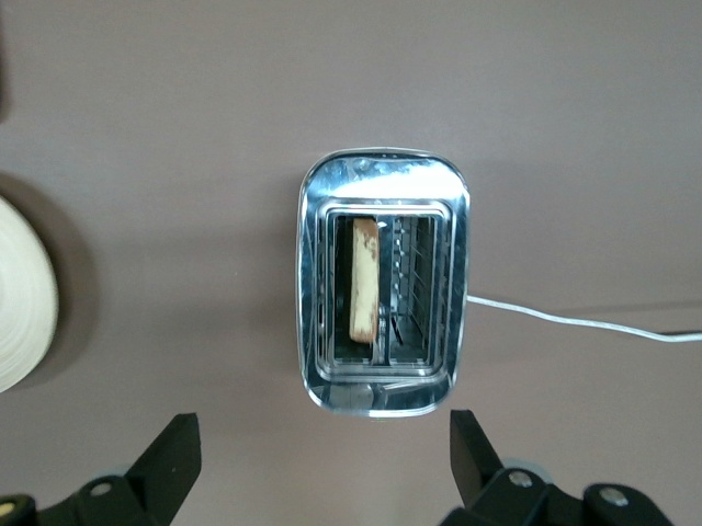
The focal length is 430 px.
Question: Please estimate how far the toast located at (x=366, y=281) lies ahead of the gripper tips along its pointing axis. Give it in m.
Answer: 0.203 m.

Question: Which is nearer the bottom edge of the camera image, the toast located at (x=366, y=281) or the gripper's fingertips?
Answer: The gripper's fingertips are nearer the bottom of the camera image than the toast located at (x=366, y=281).

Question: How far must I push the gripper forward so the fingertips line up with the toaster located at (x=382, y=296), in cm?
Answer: 22.8 cm ahead.

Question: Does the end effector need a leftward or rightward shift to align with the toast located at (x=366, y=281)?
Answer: Should be right.

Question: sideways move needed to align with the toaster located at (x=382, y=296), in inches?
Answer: About 1.5 in right, I think.

